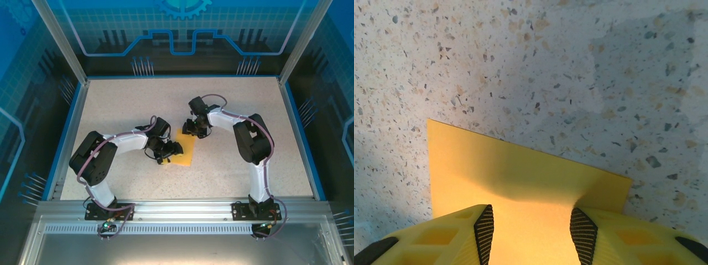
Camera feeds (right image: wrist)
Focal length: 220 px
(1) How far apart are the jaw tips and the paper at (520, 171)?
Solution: ~0.020 metres.
